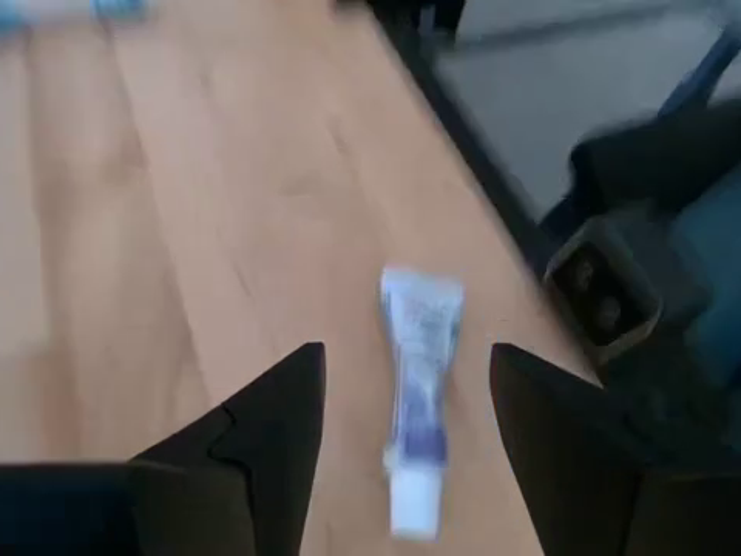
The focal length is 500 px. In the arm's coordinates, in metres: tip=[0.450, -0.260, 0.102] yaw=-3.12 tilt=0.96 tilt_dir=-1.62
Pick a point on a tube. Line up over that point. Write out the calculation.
Tube: at (419, 394)
Spot straight below the gripper: (372, 474)
Gap right in the image ≈ 0.014 m
Gap up in the image ≈ 0.023 m
Image right, in the arm's axes = (cos(yaw), sin(yaw)) = (cos(-3.12), sin(-3.12)) = (-1.000, -0.022)
Image up, in the arm's axes = (-sin(yaw), cos(yaw)) = (0.022, -1.000)
Move = gap right · image right + gap up · image up = 0.014 · (-1.000, -0.022) + 0.023 · (0.022, -1.000) = (-0.013, -0.023) m
Target = tip + move = (0.450, -0.260) + (-0.013, -0.023) = (0.437, -0.283) m
Length of the move = √((-0.013)² + (-0.023)²) = 0.026 m
Lined up already (within 0.02 m)? 0.026 ≥ 0.02, so no
